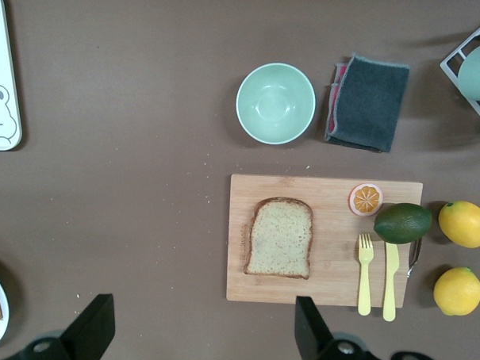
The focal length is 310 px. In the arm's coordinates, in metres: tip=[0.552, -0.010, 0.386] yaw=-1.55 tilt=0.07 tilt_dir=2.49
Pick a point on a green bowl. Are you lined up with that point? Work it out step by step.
Green bowl: at (276, 99)
Going straight down, the gripper lands at: (229, 188)
Gap right in the image ≈ 0.080 m
Gap up in the image ≈ 0.148 m
Image right, in the arm's axes = (cos(yaw), sin(yaw)) = (cos(-1.55), sin(-1.55)) = (0.021, -1.000)
Image up, in the arm's axes = (-sin(yaw), cos(yaw)) = (1.000, 0.021)
Move = gap right × image right + gap up × image up = 0.080 × (0.021, -1.000) + 0.148 × (1.000, 0.021) = (0.150, -0.077) m
Goal = tip + move = (0.552, -0.010) + (0.150, -0.077) = (0.702, -0.087) m
Length of the move = √(0.150² + (-0.077)²) = 0.169 m
Lined up (within 0.02 m)? 0.169 ≥ 0.02, so no
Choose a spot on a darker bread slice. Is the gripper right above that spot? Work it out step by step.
Darker bread slice: at (282, 227)
Going straight down, the gripper lands at: (229, 188)
Gap right in the image ≈ 0.092 m
Gap up in the image ≈ -0.068 m
Image right, in the arm's axes = (cos(yaw), sin(yaw)) = (cos(-1.55), sin(-1.55)) = (0.021, -1.000)
Image up, in the arm's axes = (-sin(yaw), cos(yaw)) = (1.000, 0.021)
Move = gap right × image right + gap up × image up = 0.092 × (0.021, -1.000) + (-0.068) × (1.000, 0.021) = (-0.066, -0.093) m
Goal = tip + move = (0.552, -0.010) + (-0.066, -0.093) = (0.486, -0.103) m
Length of the move = √((-0.066)² + (-0.093)²) = 0.114 m
Lined up (within 0.02 m)? 0.114 ≥ 0.02, so no
